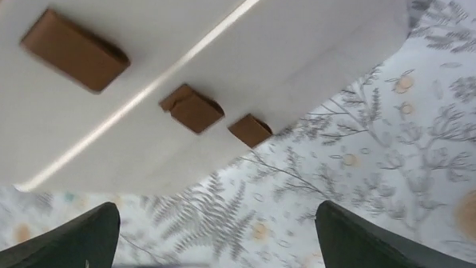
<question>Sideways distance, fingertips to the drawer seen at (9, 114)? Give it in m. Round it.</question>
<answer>0.09 m to the left</answer>
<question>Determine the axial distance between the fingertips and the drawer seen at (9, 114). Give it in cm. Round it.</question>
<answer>3 cm</answer>
